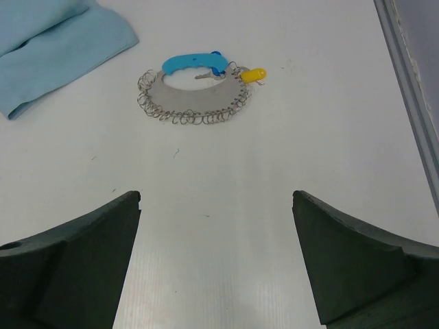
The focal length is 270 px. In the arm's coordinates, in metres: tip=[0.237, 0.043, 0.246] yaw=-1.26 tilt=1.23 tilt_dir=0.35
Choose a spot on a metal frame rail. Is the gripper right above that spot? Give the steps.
Metal frame rail: pixel (409, 89)
Where the gripper would land: (232, 234)
Error right in the image ≈ 0.291 m
Error up in the image ≈ 0.228 m
Image right, in the arm's axes = (cos(yaw), sin(yaw)) = (cos(-1.26), sin(-1.26)) = (0.306, -0.952)
Image up, in the arm's axes = (-sin(yaw), cos(yaw)) = (0.952, 0.306)
Move = error right × image right + error up × image up = 0.291 × (0.306, -0.952) + 0.228 × (0.952, 0.306) = (0.306, -0.207) m
Target = tip + move = (0.237, 0.043) + (0.306, -0.207) = (0.543, -0.164) m
Length of the move = √(0.306² + (-0.207)²) = 0.369 m
Lined up (within 0.02 m)? 0.369 ≥ 0.02, so no
